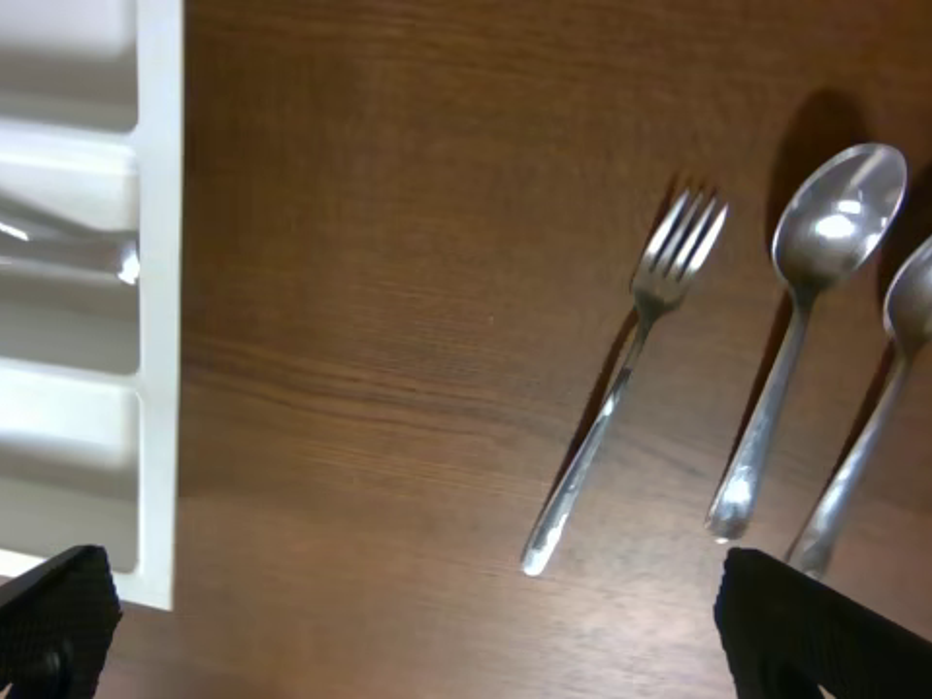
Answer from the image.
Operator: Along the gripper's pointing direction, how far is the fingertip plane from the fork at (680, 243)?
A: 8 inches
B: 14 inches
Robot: A
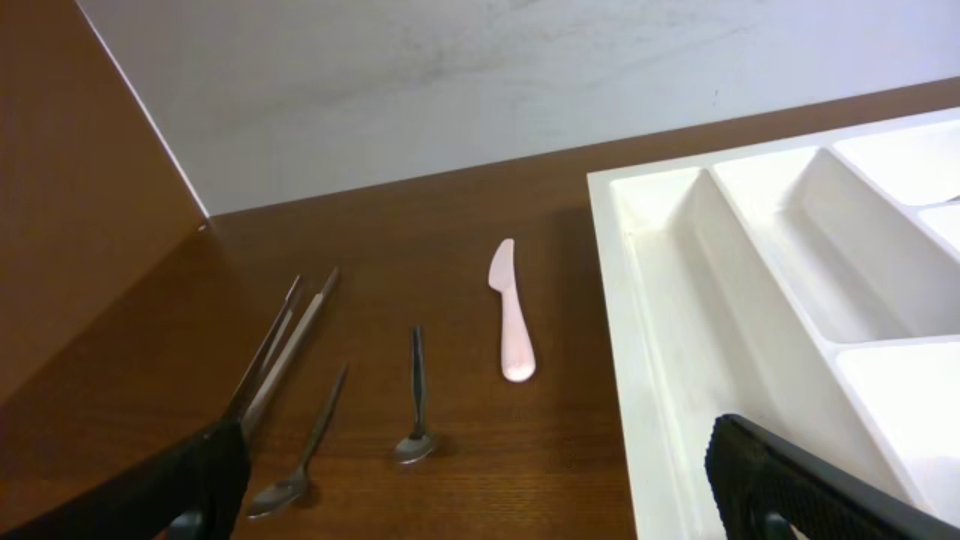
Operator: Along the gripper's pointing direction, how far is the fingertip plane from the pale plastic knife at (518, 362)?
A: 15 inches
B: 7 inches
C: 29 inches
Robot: B
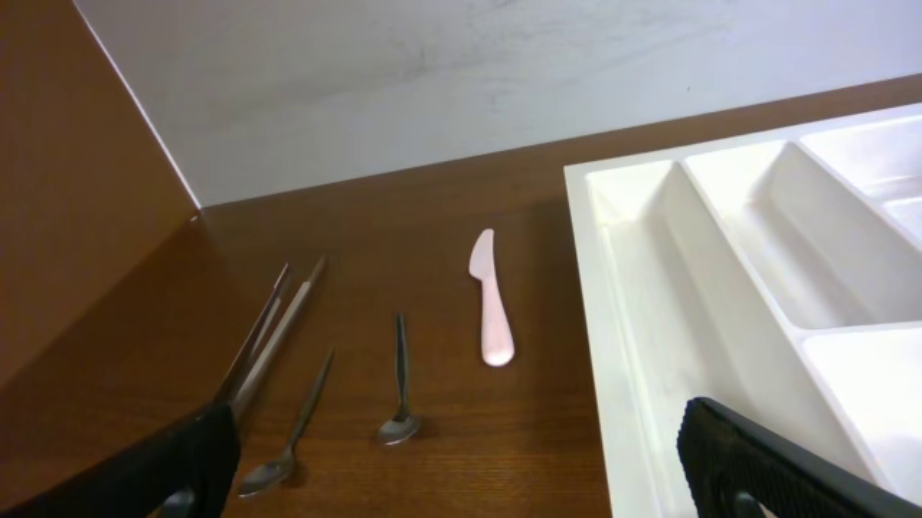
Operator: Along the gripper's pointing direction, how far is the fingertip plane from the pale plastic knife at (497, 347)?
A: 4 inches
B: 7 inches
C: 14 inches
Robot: B
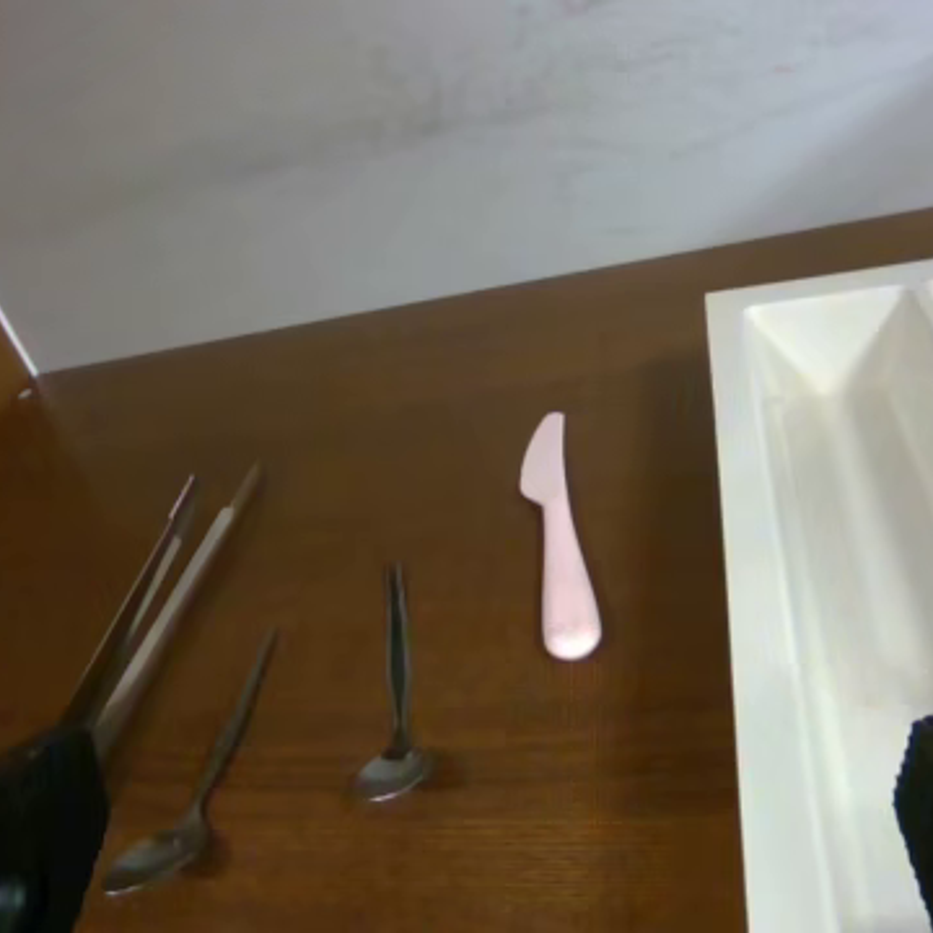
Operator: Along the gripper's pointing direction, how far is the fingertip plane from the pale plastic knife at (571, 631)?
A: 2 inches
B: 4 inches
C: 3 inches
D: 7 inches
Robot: D
